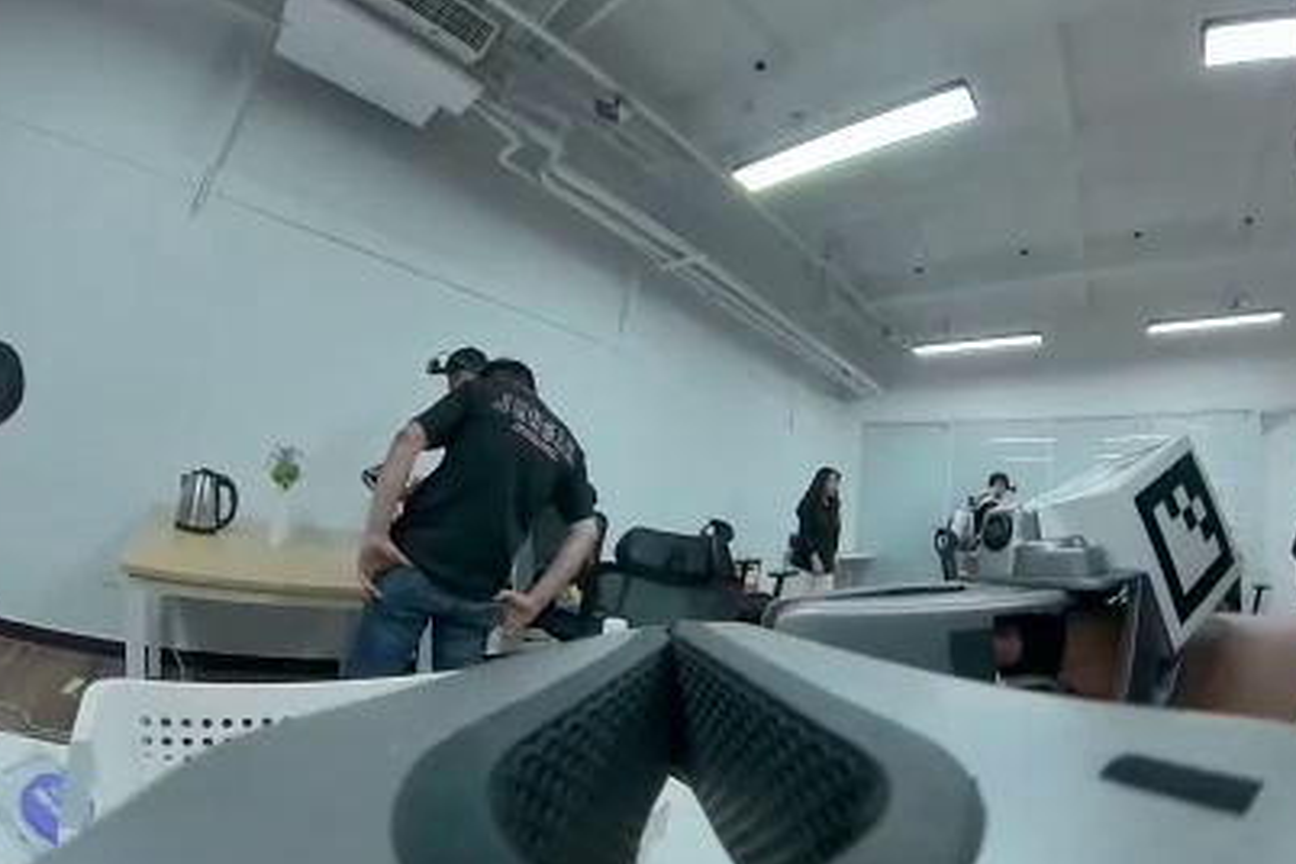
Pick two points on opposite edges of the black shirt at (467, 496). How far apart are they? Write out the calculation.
Physical size ≈ 57.0 cm
Opposite edges: (403, 551), (559, 421)
Size in pixels = √((559 - 403)² + (551 - 421)²) = 203 px
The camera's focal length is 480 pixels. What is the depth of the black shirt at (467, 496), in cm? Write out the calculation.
Distance = focal length × physical size / size in pixels = 480 × 57.0 / 203 = 134.8 cm
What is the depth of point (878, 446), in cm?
579.5
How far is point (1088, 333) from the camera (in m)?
4.56
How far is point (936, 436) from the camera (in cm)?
537.1
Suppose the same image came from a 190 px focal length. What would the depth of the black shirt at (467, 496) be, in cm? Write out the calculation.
Distance = focal length × physical size / size in pixels = 190 × 57.0 / 203 = 53.3 cm
